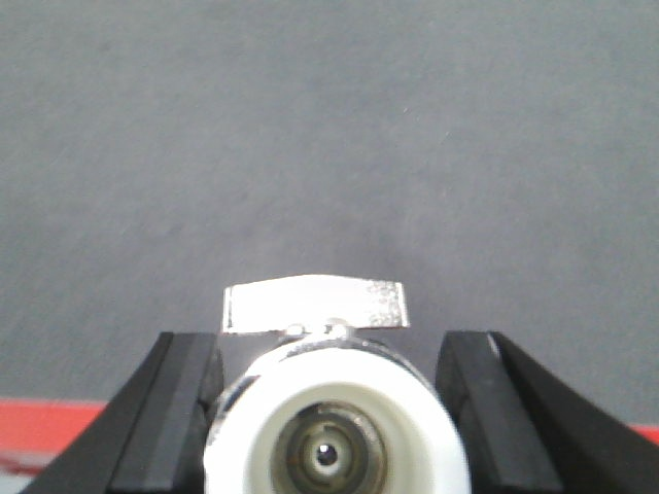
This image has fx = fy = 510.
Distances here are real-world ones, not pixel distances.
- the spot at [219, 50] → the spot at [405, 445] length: 51.1 centimetres
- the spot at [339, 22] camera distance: 56.2 centimetres
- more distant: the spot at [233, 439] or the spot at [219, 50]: the spot at [219, 50]
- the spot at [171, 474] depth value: 7.3 centimetres
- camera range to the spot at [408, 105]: 49.3 centimetres
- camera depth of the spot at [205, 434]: 9.2 centimetres
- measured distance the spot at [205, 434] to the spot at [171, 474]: 1.9 centimetres
